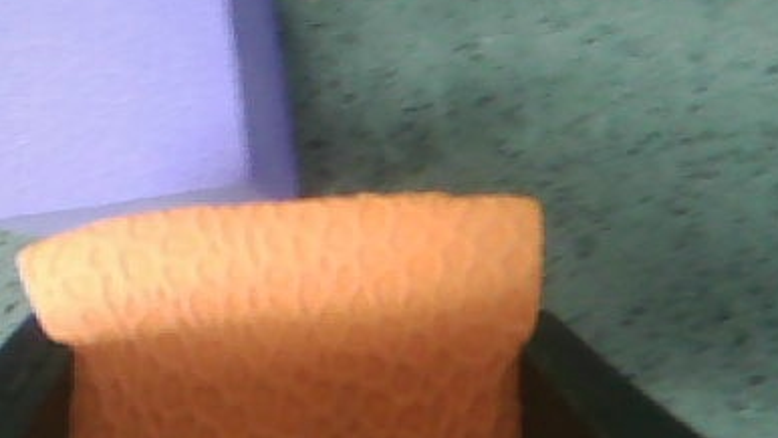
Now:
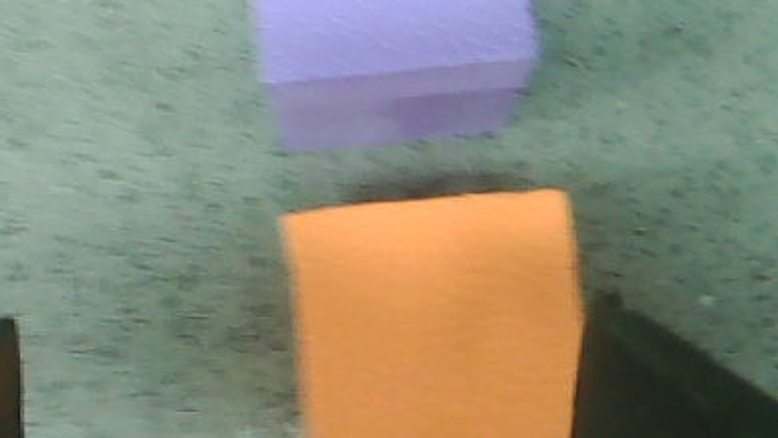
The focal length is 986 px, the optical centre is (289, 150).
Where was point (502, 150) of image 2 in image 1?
hidden
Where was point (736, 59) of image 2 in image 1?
[552, 131]
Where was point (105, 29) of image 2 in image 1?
out of view
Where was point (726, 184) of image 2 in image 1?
hidden
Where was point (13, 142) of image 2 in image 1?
out of view
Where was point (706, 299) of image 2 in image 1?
hidden
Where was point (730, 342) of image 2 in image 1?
out of view
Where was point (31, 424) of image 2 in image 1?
out of view
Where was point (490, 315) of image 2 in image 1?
out of view
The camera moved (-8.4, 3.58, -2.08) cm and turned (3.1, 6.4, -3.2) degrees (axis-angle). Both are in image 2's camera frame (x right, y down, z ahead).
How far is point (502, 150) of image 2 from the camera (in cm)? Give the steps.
Same point in image 1: hidden, so can't triangulate
Depth by eye ≈ 26.8 cm
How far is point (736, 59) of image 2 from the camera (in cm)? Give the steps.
Same point in image 1: (552, 131)
Lens distortion: small
Without the rotation = (552, 131) rotated by (-3.1, -6.4, 3.2) degrees = (436, 196)
Disparity in x = 436 - 736 = -300 px
Pixels from centre = 436 - 289 = 147 px
Depth = (focal length × move right - pixels from centre × move ahead) / disparity = (986 × (-8.4) - 147 × (-2.08)) / (-300) = (-8282.4 - (-305.76)) / (-300) = -7976.64 / (-300) = 26.6 cm
